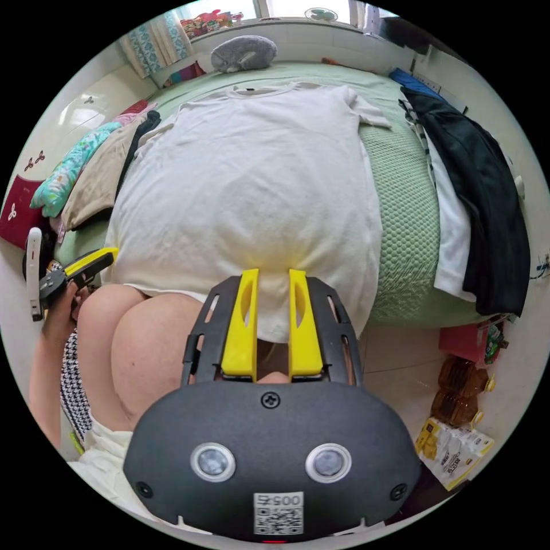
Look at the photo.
Between the point at <392, 210> and the point at <146, 270>, the object deeper in the scene is the point at <146, 270>.
Along the camera's viewing axis, the point at <209, 266> is 19.0 centimetres out.
Of the point at <245, 229> and the point at <149, 277>, the one in front from the camera's view is the point at <245, 229>.
